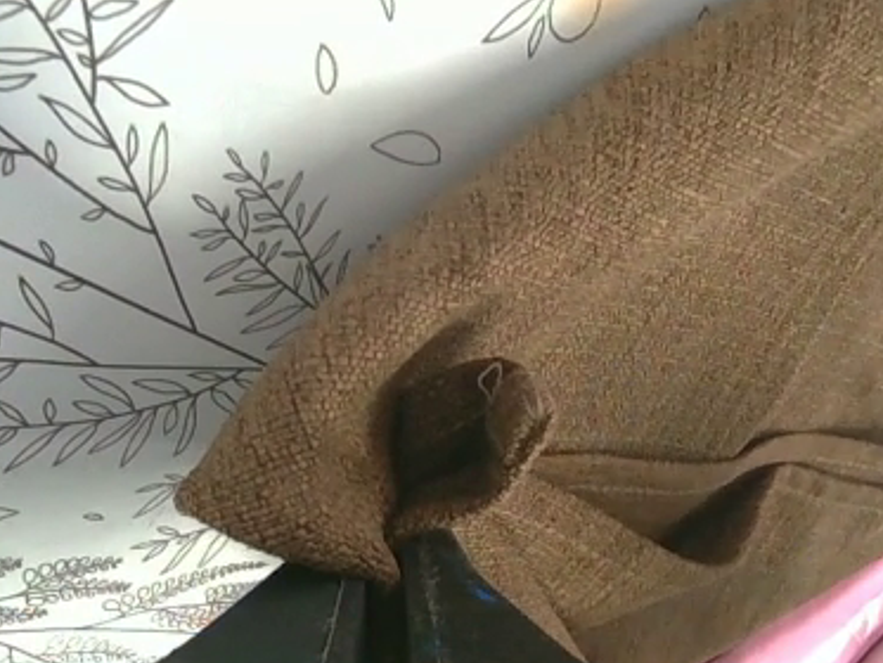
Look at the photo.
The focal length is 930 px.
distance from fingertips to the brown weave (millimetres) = 89
